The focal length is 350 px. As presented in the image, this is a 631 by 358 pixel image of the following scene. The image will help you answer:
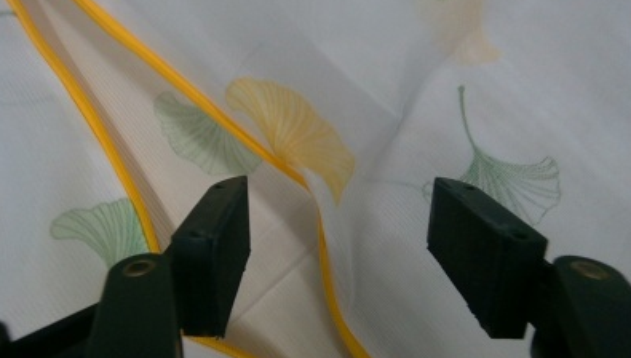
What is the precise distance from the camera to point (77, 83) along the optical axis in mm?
150

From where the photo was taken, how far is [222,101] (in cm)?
14.7

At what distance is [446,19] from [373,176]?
0.266 feet

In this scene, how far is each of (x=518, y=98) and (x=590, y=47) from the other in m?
0.042

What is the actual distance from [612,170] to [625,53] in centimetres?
5.4

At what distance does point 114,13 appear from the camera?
0.519 feet

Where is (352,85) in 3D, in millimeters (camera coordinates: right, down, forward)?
(16, -40, 148)

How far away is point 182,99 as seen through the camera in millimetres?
147

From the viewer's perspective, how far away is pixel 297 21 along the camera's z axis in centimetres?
15.5

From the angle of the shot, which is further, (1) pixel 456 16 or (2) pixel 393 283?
(1) pixel 456 16

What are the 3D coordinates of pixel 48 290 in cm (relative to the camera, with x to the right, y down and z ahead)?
(-10.0, 4.2, 12.7)

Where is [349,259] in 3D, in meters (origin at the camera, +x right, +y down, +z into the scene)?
(0.012, 0.030, 0.130)

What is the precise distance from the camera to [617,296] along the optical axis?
0.061m

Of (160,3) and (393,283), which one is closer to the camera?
(393,283)

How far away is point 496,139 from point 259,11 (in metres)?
0.116

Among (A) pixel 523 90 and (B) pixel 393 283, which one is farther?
(A) pixel 523 90

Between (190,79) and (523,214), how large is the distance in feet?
0.480

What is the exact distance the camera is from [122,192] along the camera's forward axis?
13.6 cm

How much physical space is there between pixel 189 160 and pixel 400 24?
0.358 feet

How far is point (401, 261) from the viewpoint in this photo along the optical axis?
129 millimetres

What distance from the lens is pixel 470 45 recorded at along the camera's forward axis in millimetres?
153
